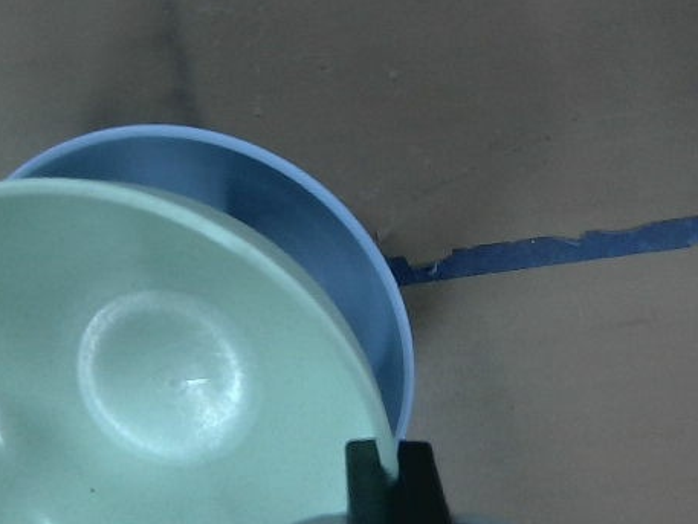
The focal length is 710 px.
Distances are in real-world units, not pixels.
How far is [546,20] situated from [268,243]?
118mm

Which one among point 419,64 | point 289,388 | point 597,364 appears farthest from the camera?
point 597,364

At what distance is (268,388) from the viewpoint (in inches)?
7.69

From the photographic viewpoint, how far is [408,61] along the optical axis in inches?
8.74

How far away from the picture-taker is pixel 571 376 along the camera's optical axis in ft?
0.808

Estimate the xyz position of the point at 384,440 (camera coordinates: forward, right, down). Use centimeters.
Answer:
(14.7, 0.7, 3.6)

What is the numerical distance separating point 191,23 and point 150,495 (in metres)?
0.145

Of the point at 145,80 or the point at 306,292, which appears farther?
the point at 145,80

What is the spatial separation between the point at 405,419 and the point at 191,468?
6.8 cm

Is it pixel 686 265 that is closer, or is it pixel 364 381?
pixel 364 381

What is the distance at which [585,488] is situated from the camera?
0.845 ft

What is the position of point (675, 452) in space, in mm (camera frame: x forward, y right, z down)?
(251, 113, 66)

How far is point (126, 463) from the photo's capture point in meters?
0.209

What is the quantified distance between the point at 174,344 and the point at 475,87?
0.120 metres

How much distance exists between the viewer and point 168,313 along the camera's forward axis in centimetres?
19.8

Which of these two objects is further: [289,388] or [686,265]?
[686,265]

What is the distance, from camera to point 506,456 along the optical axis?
10.11 inches

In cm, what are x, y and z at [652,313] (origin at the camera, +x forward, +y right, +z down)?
(23.8, 10.0, 1.7)

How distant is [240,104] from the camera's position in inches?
9.06

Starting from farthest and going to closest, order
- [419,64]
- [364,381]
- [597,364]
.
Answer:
[597,364], [419,64], [364,381]

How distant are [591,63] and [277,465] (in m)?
0.152

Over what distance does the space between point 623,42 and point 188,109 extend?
0.455 feet

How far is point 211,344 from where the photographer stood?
19.9 cm
